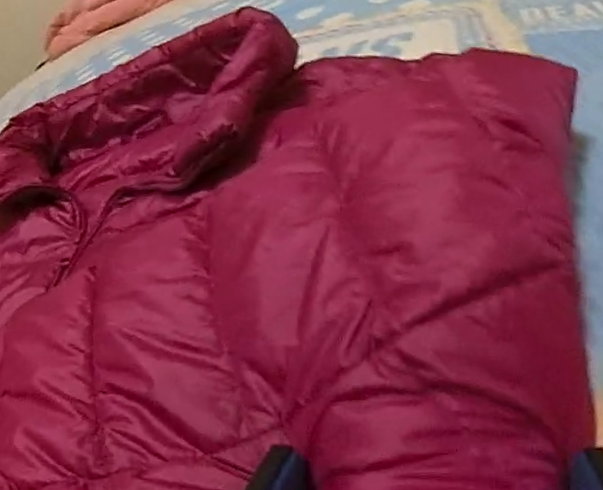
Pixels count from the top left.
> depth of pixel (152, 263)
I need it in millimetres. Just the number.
159
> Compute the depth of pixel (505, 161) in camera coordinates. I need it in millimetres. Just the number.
136
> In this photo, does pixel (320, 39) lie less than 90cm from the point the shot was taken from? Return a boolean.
true
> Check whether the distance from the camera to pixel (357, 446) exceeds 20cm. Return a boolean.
false
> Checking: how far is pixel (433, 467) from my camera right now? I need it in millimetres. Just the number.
87
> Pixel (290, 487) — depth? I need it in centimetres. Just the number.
9.3
